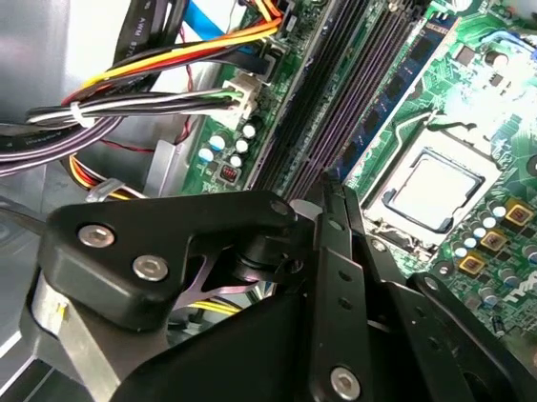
> Find the true width of the processor socket seen at (440, 176).
4.6 cm.
